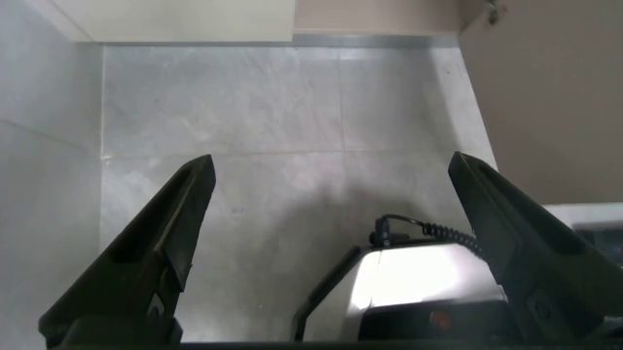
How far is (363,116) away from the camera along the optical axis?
2.663 feet

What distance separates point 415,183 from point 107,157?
2.441ft

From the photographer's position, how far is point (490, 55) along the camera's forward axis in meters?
0.648

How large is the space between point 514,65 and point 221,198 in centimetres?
67.1

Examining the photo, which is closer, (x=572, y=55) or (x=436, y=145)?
(x=572, y=55)

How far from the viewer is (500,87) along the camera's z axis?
2.084 feet

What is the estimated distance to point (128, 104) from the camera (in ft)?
2.455

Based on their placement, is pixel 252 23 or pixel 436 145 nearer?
pixel 252 23

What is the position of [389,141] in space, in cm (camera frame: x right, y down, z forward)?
(20.2, -9.1, 81.0)

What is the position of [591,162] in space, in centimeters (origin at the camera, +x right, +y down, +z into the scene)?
(43.8, -2.2, 48.8)

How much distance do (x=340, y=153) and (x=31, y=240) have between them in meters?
0.627

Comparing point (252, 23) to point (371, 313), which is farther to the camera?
point (252, 23)

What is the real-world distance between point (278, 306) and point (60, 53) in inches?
27.04

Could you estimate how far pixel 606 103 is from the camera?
452mm

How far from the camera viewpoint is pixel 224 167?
2.481 feet

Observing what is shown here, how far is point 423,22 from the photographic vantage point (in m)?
0.711

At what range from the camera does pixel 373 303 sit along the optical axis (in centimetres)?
50.5

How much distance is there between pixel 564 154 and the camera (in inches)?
20.84

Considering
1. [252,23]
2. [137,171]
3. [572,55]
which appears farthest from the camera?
[137,171]

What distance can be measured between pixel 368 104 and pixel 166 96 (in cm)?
49.8

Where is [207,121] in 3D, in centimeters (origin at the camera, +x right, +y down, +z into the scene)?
(-24.9, -13.6, 76.9)

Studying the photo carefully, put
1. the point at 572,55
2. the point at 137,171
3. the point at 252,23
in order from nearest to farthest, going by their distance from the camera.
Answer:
the point at 572,55
the point at 252,23
the point at 137,171

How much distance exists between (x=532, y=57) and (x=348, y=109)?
39.2 cm
